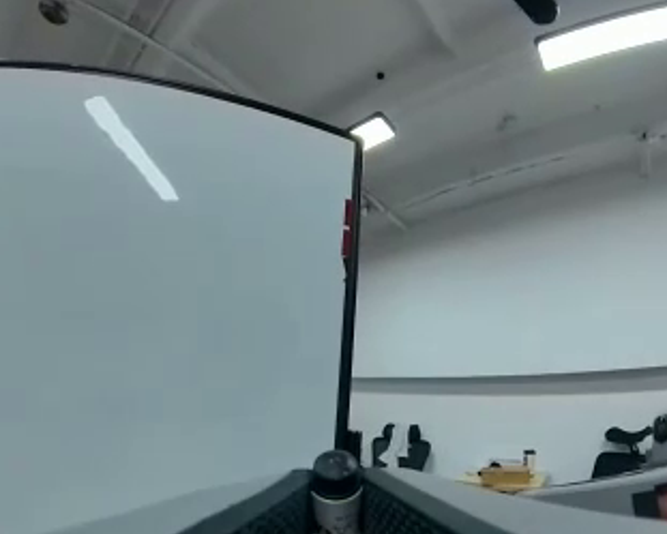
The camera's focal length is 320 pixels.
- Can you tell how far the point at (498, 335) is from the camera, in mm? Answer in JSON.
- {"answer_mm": 2505}
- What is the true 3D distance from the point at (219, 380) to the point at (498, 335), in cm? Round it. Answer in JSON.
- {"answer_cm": 264}
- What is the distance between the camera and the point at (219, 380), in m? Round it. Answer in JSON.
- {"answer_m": 0.41}
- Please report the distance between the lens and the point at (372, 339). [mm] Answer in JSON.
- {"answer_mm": 3374}
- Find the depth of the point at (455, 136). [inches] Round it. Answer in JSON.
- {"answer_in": 105}
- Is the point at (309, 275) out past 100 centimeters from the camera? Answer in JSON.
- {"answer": false}
